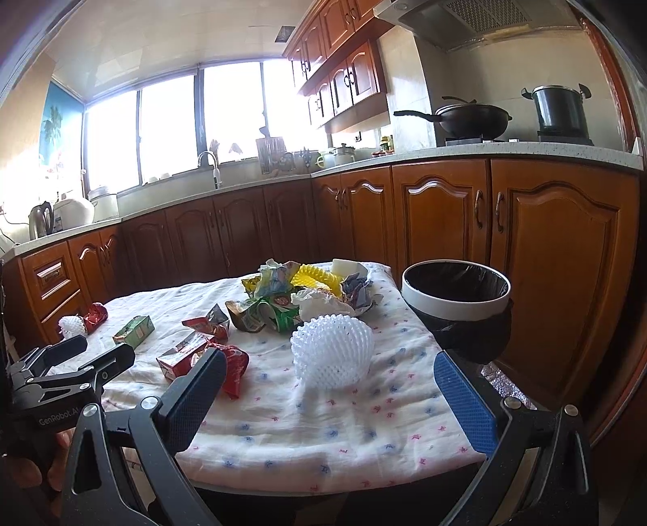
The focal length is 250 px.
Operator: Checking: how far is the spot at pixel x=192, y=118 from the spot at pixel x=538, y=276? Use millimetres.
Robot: 2662 mm.
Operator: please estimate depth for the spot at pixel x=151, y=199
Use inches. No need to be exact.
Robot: 67 in.
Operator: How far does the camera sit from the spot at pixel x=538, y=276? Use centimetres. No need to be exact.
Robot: 47 cm.
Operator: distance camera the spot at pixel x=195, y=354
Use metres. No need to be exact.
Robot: 0.27 m.
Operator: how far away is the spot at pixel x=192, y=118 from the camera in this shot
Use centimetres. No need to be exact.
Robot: 173 cm.
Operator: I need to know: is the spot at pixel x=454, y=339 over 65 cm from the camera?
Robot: No.
